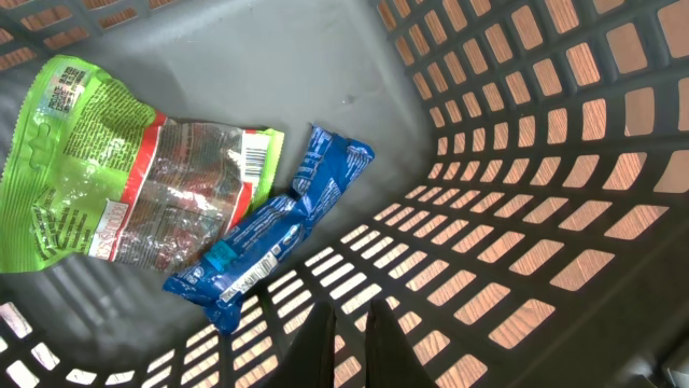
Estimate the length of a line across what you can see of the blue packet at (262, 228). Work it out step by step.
True span: about 16.9 cm
Edges: (200, 305), (337, 136)
Span in the image = sqrt((337 - 200)^2 + (305 - 136)^2) = 218 px
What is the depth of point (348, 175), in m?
0.296
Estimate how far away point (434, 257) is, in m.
0.213
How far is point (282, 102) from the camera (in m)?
0.308
